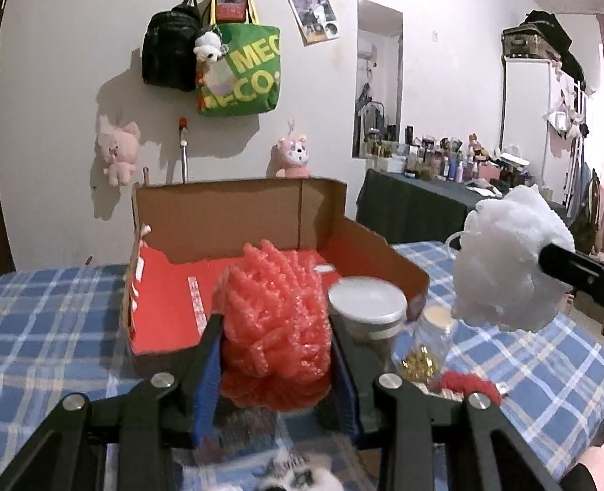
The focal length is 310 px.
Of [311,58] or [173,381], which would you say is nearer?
[173,381]

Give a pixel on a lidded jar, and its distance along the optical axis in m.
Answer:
(367, 313), 0.192 m

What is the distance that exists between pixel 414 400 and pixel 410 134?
170.9 centimetres

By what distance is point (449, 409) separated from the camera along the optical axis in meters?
0.069

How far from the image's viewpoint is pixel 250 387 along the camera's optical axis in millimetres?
95

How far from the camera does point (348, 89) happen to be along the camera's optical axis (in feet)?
4.422

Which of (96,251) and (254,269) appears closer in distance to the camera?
(254,269)

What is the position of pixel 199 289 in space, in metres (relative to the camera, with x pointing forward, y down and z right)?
(0.424, 0.065, -0.147)

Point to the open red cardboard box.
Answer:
(173, 298)

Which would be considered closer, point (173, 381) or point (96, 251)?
point (173, 381)

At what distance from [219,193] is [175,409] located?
1.459 feet

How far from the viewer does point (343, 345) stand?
0.323ft

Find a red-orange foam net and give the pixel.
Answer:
(274,324)

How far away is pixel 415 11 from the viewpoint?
129.1 centimetres

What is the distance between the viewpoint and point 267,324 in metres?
0.096

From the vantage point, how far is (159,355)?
0.250 metres

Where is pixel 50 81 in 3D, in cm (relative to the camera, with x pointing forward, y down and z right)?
(83.2, -70.3, -103.8)

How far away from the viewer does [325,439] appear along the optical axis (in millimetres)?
223

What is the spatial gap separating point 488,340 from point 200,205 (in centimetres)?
47.8

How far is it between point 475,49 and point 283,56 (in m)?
1.390
